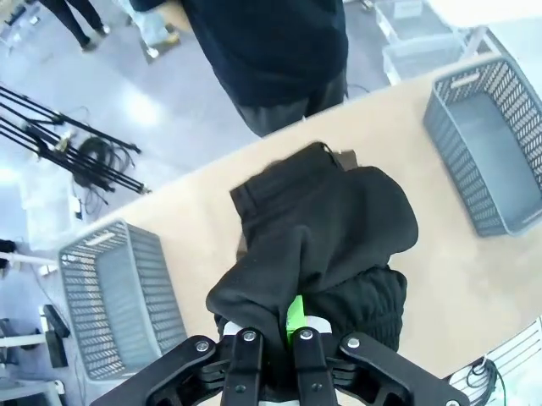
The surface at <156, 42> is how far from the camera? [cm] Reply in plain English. Approximately 186 centimetres.
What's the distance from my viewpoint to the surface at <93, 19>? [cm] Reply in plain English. 200 centimetres or so.
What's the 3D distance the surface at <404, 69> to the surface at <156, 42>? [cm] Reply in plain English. Around 165 centimetres, point to point.
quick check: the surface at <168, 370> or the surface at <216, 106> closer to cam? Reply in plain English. Looks like the surface at <168, 370>.
